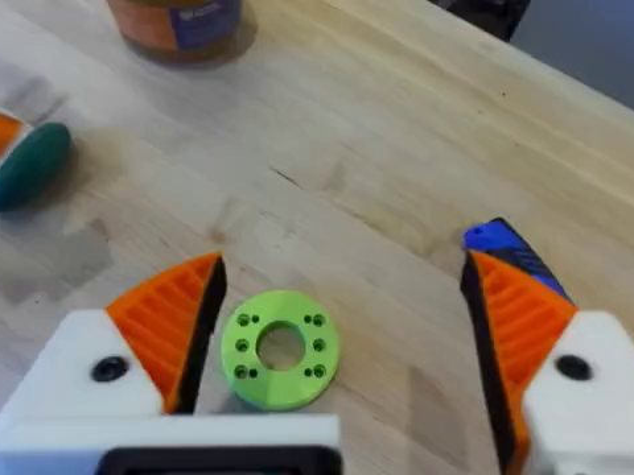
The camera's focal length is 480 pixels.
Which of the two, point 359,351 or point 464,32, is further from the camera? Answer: point 464,32
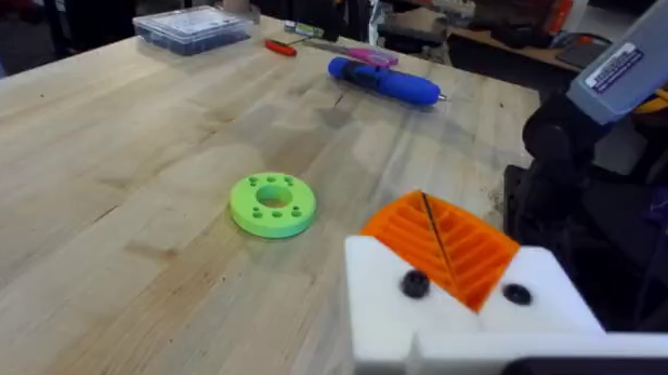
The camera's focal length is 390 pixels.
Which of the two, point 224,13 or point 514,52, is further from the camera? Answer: point 514,52
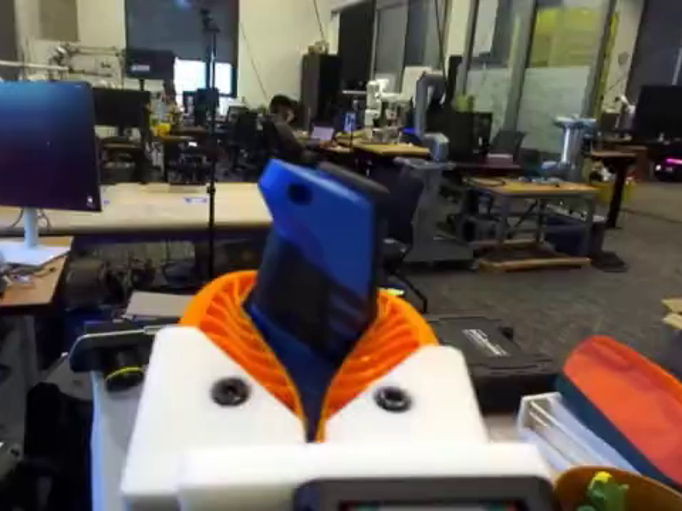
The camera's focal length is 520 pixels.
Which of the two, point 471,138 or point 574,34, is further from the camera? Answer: point 574,34
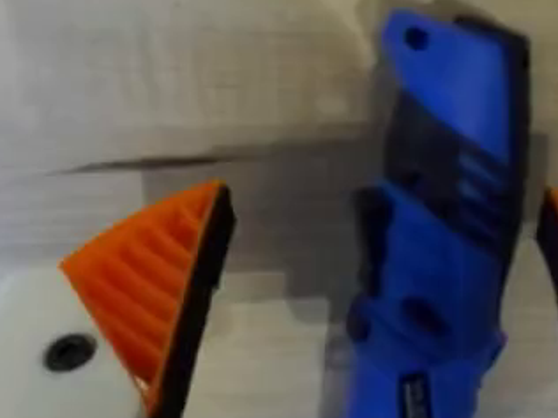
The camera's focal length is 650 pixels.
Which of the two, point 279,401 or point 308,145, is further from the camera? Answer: point 279,401
